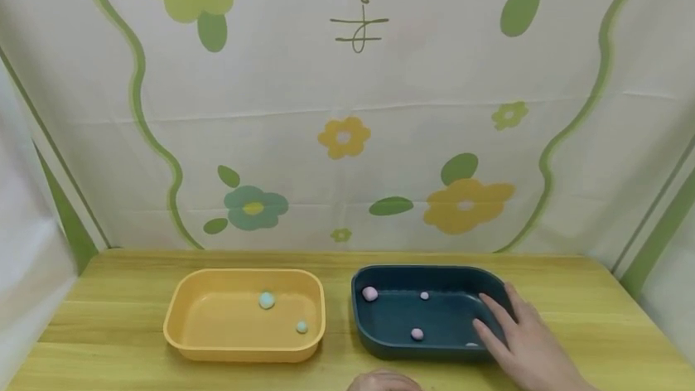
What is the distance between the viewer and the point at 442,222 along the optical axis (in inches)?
29.81

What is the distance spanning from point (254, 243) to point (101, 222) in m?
0.319

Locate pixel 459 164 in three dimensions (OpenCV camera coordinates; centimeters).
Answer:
(17.7, -5.6, 66.5)

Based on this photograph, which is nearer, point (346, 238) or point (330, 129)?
point (330, 129)

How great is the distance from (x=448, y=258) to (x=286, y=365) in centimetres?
39.0

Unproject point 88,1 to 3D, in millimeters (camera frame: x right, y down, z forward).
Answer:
(-329, -277, 446)

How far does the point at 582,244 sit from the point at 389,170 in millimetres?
416

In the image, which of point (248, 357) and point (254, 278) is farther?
point (254, 278)

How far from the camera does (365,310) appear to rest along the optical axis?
68.3 cm

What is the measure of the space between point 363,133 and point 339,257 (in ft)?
0.989

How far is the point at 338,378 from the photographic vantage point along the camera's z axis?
1.891 feet

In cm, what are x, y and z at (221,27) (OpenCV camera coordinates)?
(-16.2, -24.2, 48.0)

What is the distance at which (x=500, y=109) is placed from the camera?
60.7 centimetres

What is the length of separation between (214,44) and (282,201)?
1.056 feet

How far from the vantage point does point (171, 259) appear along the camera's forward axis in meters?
0.740

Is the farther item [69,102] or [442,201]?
[442,201]

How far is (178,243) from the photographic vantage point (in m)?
0.756

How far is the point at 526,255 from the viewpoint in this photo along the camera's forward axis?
83.2cm

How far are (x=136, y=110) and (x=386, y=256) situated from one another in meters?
0.547

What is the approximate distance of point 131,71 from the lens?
0.504 meters

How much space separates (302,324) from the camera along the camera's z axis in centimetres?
62.1
